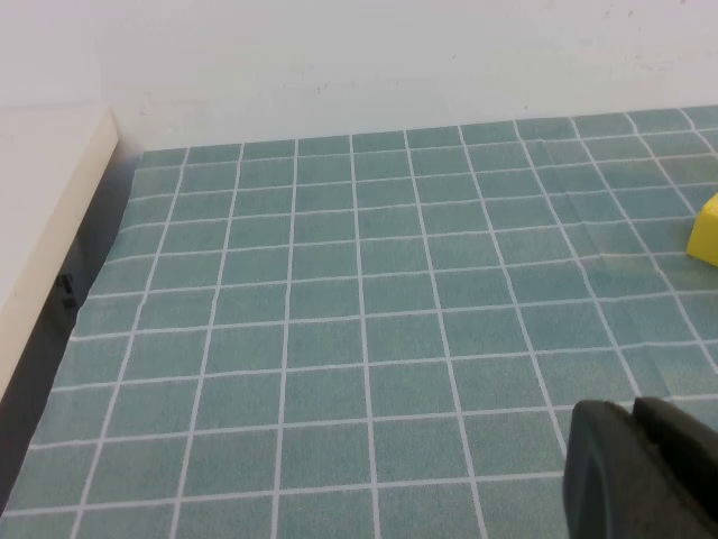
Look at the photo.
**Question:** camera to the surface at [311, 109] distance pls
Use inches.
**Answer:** 24.0 in

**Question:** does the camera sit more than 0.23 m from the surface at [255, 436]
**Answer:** Yes

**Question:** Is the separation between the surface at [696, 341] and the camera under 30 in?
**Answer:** Yes

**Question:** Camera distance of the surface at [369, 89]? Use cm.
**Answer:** 60.1 cm

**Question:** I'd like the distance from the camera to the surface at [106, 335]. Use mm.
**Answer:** 434 mm

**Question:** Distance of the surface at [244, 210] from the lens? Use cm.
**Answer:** 53.7 cm

